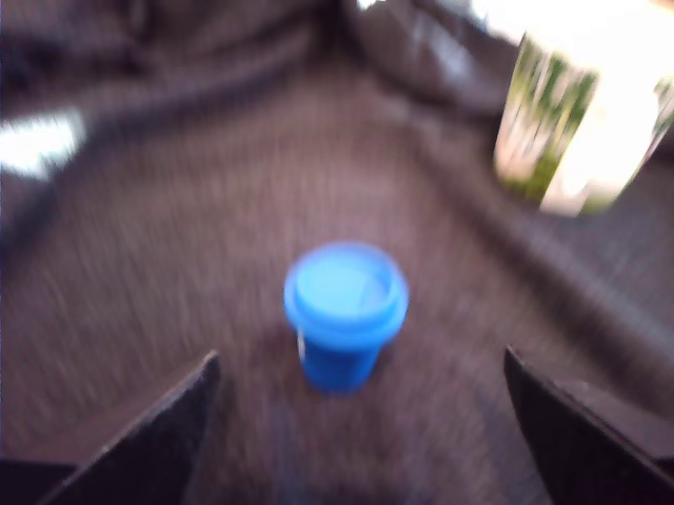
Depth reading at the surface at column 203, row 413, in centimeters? 12.0 centimetres
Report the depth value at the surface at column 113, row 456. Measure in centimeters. 8.5 centimetres
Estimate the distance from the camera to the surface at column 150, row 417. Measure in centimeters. 9.6 centimetres
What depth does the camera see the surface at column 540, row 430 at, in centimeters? 11.1 centimetres
